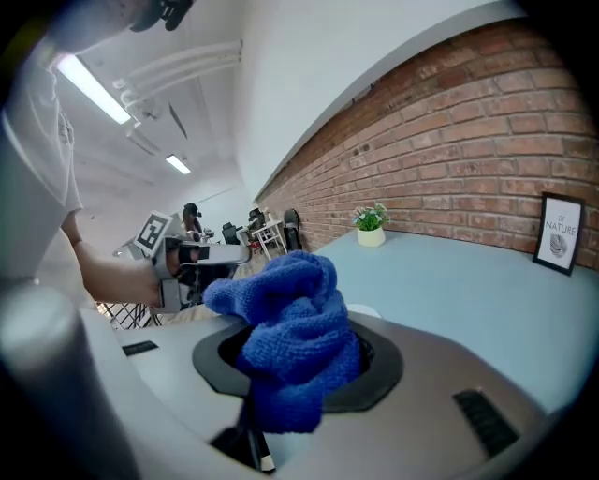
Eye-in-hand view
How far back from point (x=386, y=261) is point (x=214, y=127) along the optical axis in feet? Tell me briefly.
Estimated 6 feet.

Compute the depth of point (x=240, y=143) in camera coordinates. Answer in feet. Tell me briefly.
The camera is 8 feet from point (x=240, y=143).

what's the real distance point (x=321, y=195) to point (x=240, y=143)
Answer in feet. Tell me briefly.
~8 feet

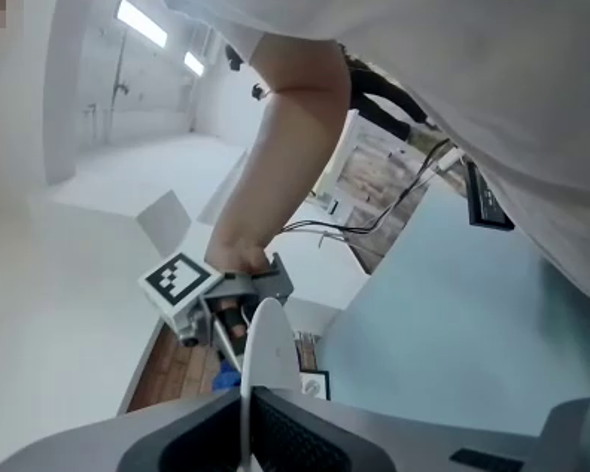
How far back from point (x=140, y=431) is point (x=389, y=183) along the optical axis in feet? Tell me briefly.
Estimated 7 feet.

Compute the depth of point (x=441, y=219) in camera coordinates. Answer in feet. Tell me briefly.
The camera is 2 feet from point (x=441, y=219).

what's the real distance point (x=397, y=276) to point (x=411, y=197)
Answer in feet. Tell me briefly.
~4 feet

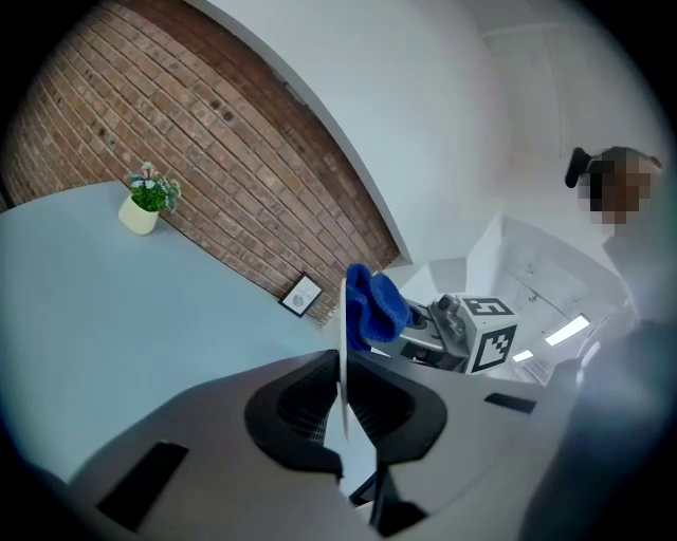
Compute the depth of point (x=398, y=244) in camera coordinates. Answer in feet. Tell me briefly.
The camera is 3 feet from point (x=398, y=244).

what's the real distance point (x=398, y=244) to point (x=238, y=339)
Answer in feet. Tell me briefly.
~3 feet

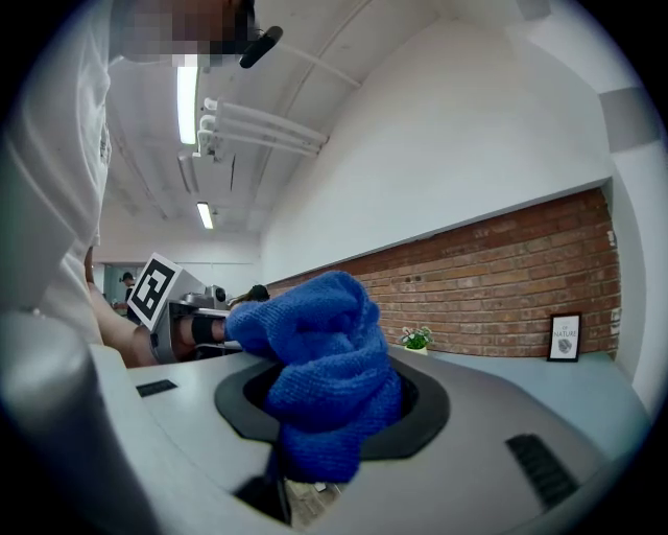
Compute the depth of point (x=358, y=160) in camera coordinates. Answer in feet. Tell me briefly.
The camera is 4 feet from point (x=358, y=160).

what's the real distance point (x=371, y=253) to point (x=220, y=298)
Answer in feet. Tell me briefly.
~3 feet

